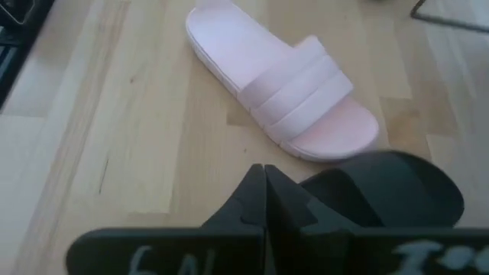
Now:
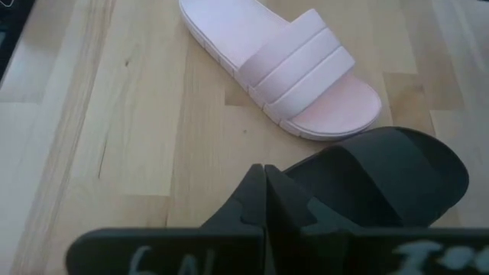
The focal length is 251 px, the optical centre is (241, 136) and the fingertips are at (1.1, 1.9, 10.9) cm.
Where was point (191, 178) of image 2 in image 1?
[191, 196]
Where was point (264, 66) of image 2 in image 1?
[267, 89]
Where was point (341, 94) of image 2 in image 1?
[339, 117]
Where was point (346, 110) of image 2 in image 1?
[344, 133]
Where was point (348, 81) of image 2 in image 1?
[347, 104]
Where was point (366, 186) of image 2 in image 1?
[363, 209]
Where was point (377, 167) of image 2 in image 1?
[373, 188]
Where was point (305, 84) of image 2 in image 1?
[305, 107]
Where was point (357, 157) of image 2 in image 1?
[354, 179]
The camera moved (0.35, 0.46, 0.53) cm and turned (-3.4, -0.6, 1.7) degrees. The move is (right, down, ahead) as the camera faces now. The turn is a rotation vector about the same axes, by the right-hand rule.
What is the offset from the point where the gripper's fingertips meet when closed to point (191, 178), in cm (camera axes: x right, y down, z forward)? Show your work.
Same point in image 1: (191, 196)
Lens distortion: small
With the camera's turn undone = (191, 196) rotated by (3.4, 0.6, -1.7) degrees = (196, 182)
Shift in x = 196 − 191 = 5 px, too small to triangulate
Estimated depth ≈ 23.3 cm
Right of the camera = (x − centre x) × depth ÷ focal length = (191 − 241) × 23.3 ÷ 251 = -4.6 cm
Down from the camera = (y − centre y) × depth ÷ focal length = (178 − 136) × 23.3 ÷ 251 = 3.9 cm
Offset = (right, down, depth) − fingertips = (-4.6, 3.9, 23.3) − (1.1, 1.9, 10.9) = (-5.7, 2.0, 12.4) cm
Would the fingertips close on that exact spot? no
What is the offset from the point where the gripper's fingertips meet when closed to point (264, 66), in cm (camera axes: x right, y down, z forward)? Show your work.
Same point in image 1: (267, 89)
Lens distortion: small
With the camera's turn undone = (267, 89) rotated by (3.4, 0.6, -1.7) degrees = (268, 73)
Shift in y = 73 − 66 = 7 px, too small to triangulate
Estimated depth ≈ 22.3 cm
Right of the camera = (x − centre x) × depth ÷ focal length = (264 − 241) × 22.3 ÷ 251 = 2.0 cm
Down from the camera = (y − centre y) × depth ÷ focal length = (66 − 136) × 22.3 ÷ 251 = -6.2 cm
Offset = (right, down, depth) − fingertips = (2.0, -6.2, 22.3) − (1.1, 1.9, 10.9) = (0.9, -8.1, 11.4) cm
Would the fingertips close on that exact spot? no
